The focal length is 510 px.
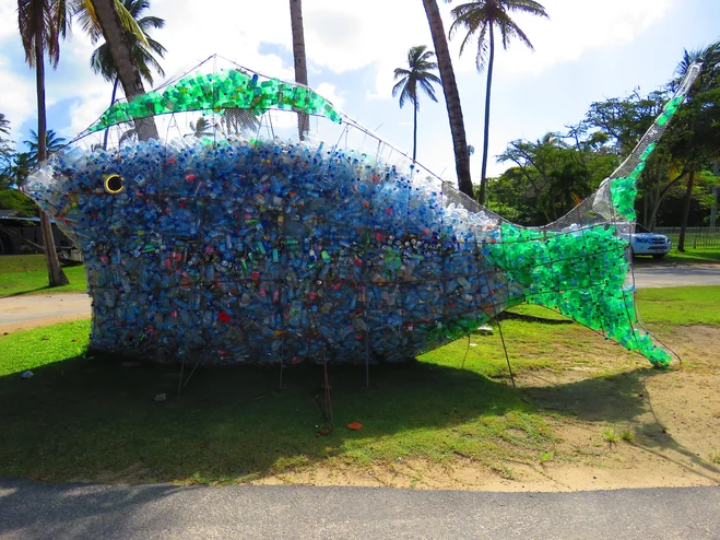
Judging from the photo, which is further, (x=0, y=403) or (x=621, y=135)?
(x=621, y=135)

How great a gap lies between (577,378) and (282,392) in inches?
143

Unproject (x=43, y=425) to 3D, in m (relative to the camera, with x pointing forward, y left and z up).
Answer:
(4.48, 2.77, -1.36)

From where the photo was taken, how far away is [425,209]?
5591 mm

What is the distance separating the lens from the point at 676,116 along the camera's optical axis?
23.1m

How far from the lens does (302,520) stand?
126 inches

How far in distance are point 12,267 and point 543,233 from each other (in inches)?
914

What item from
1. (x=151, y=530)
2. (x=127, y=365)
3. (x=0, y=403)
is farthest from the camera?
(x=127, y=365)

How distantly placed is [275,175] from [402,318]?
205 cm

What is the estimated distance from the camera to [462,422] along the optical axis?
15.8ft

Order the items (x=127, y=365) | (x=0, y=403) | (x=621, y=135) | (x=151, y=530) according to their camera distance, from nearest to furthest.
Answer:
(x=151, y=530) → (x=0, y=403) → (x=127, y=365) → (x=621, y=135)

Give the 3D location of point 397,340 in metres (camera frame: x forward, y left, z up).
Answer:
(5.71, -0.41, -0.78)

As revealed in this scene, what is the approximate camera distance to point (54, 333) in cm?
820

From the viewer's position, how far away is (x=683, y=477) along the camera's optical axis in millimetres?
3911

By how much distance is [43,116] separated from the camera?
14982mm

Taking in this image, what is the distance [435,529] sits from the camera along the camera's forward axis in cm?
313

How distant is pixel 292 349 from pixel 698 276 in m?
16.7

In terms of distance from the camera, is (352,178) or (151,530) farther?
(352,178)

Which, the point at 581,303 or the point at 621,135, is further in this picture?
the point at 621,135

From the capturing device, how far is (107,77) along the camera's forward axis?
23503 mm

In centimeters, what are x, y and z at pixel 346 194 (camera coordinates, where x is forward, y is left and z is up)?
(539, 14, 80)

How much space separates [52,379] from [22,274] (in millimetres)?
18248

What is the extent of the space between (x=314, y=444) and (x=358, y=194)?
2543 millimetres
